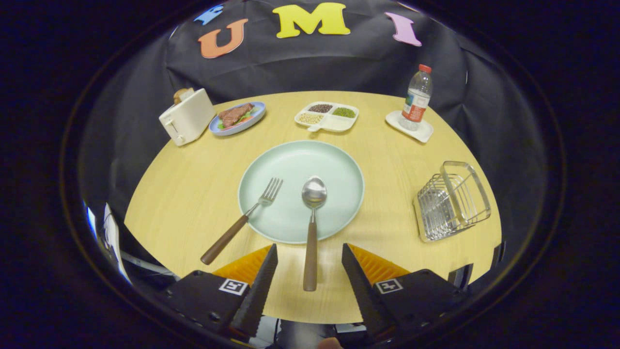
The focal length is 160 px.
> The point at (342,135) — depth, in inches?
approx. 14.0 inches
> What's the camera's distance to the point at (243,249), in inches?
approx. 7.7 inches
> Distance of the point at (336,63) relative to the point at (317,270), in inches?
approx. 34.7 inches
